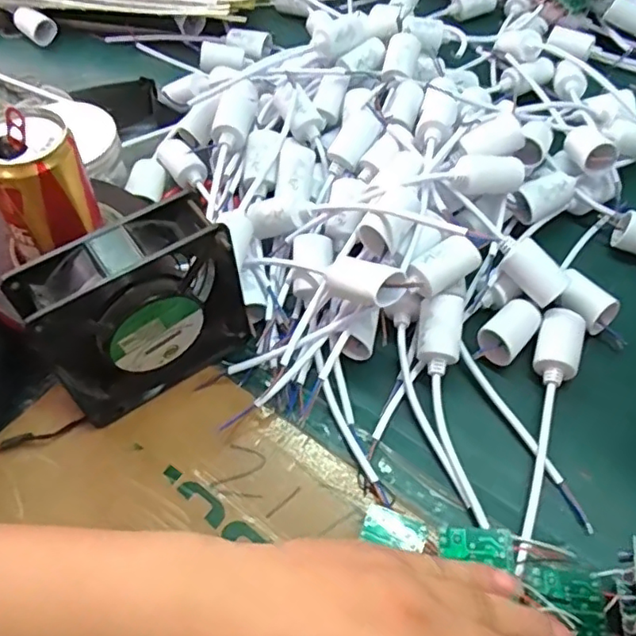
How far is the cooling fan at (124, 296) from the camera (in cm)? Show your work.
Edges: (30, 344), (231, 238)
Actual size ≈ 14.2 cm
Size in the image = √((231 − 30)² + (344 − 238)²) = 227 px
Focal length ≈ 590 px
Distance from the camera = focal length × actual size / size in the image = 590 × 14.2 / 227 = 36.9 cm
